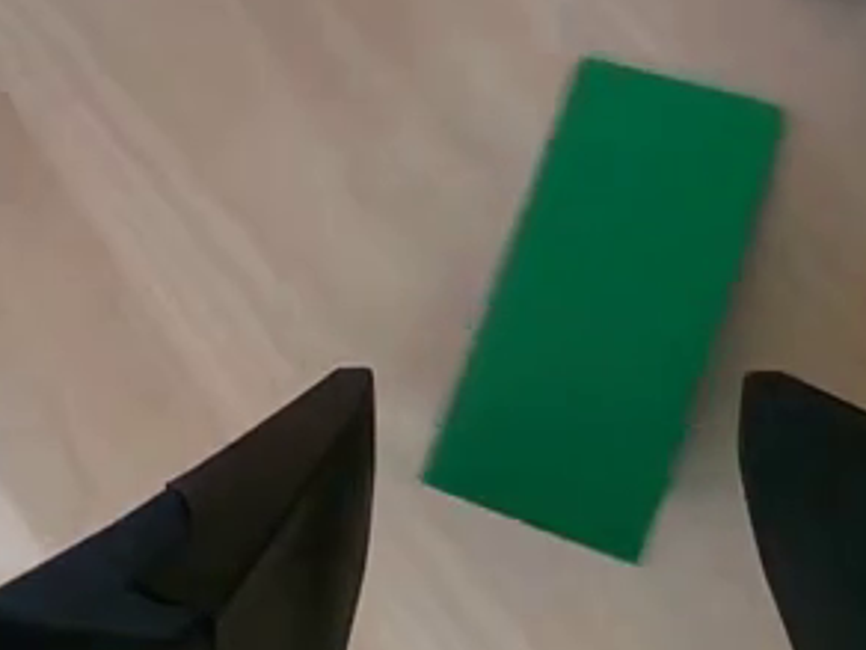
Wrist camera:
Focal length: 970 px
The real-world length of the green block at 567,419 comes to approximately 6.1 centimetres.
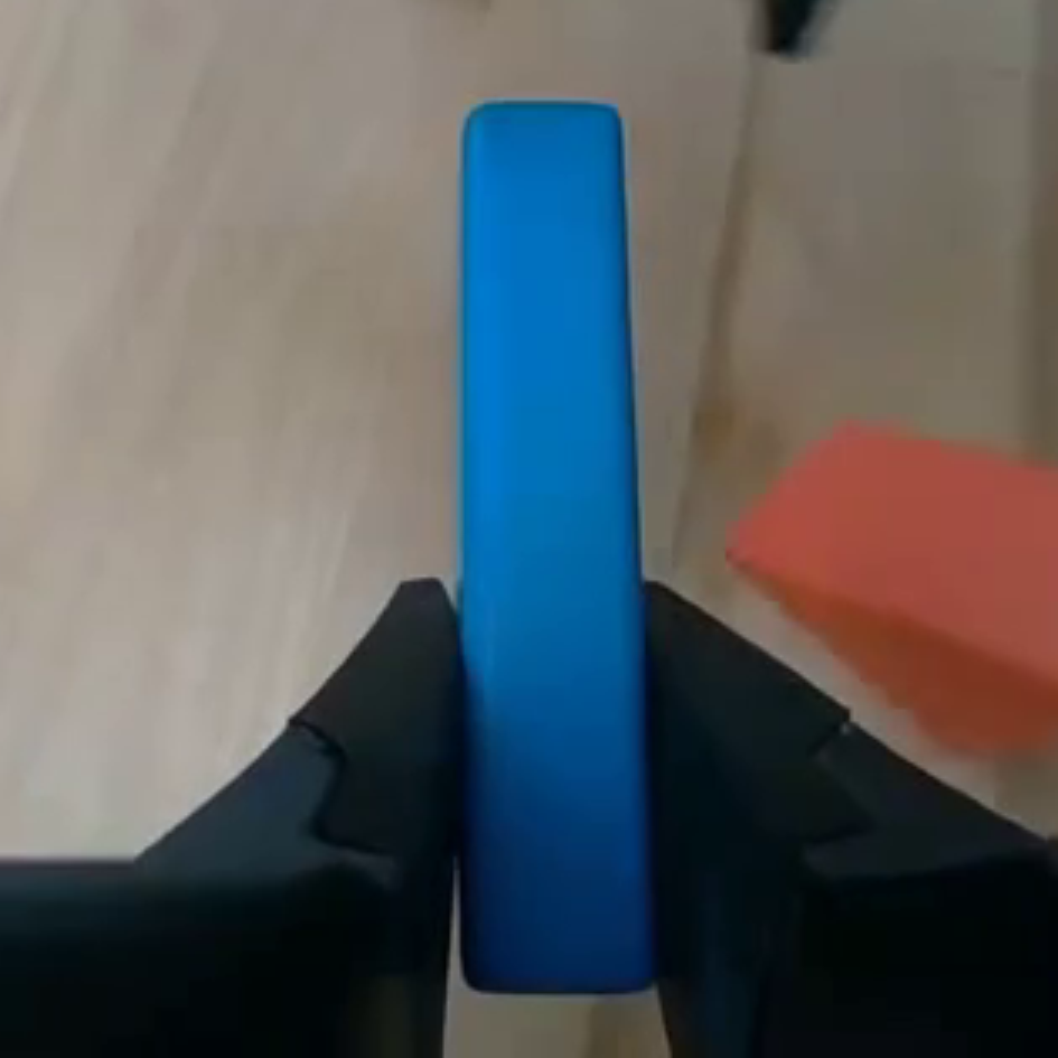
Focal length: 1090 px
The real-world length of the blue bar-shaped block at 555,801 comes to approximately 7.3 centimetres.
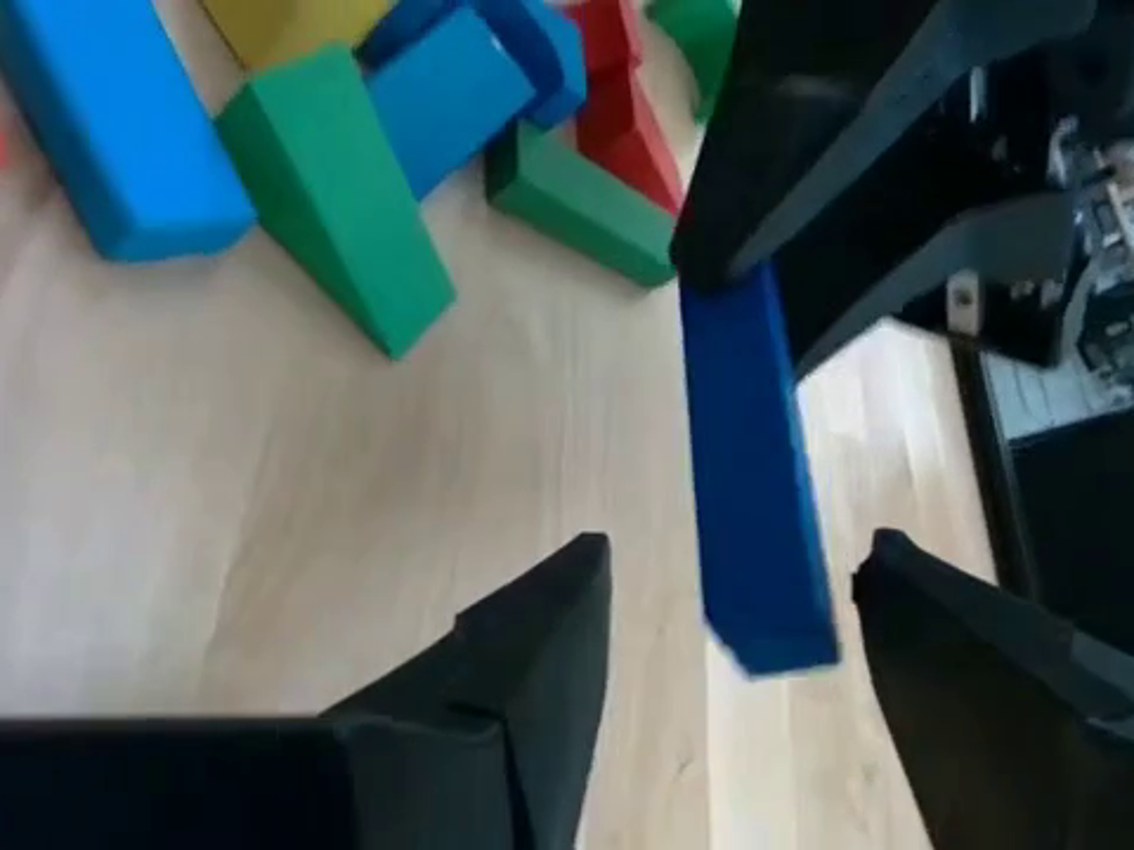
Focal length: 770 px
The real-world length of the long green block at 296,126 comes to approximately 6.3 centimetres.
